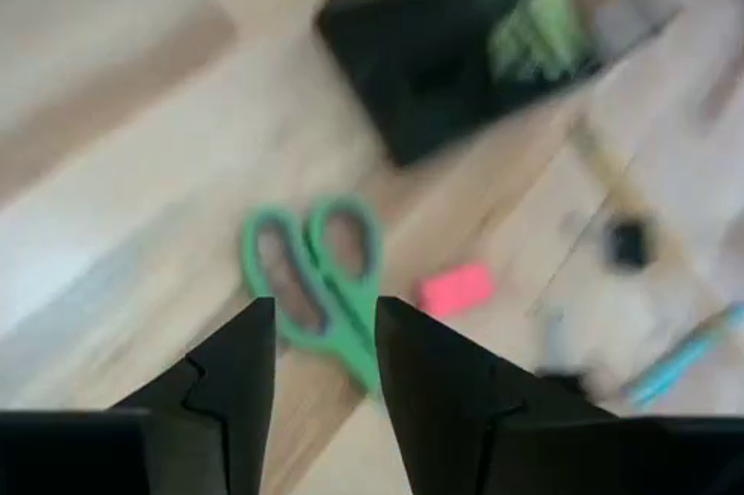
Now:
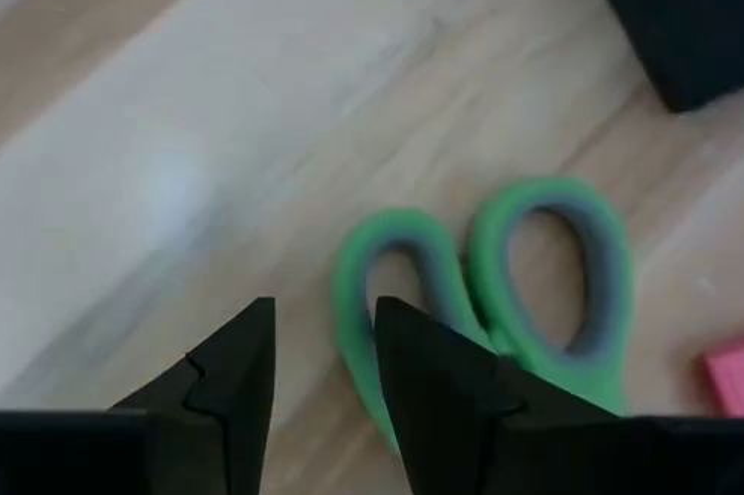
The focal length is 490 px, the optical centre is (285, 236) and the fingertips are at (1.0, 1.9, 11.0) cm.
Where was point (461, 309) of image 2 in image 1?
[307, 259]
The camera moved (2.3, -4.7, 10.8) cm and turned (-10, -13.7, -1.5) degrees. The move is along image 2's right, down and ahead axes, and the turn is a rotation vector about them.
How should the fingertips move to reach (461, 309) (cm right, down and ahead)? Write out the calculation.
Same point in image 1: (307, 259)
Lens distortion: small
Corrected for the turn = (307, 259) rotated by (10, 13.7, 1.5) degrees = (429, 174)
Shift in y = 174 − 309 = -135 px
Pixels from centre = 174 − 236 = -62 px
Depth = (focal length × move down − pixels from centre × move ahead) / shift = (490 × (-4.7) − (-62) × 10.8) / (-135) = (-2303 − (-669.6)) / (-135) = -1633.4 / (-135) = 12.1 cm
Right of the camera = (x − centre x) × depth / focal length = (461 − 285) × 12.1 / 490 = 4.3 cm
Down from the camera = (y − centre y) × depth / focal length = (309 − 236) × 12.1 / 490 = 1.8 cm
Offset = (right, down, depth) − fingertips = (4.3, 1.8, 12.1) − (1.0, 1.9, 11.0) = (3.3, -0.1, 1.1) cm
Between the fingers? maybe
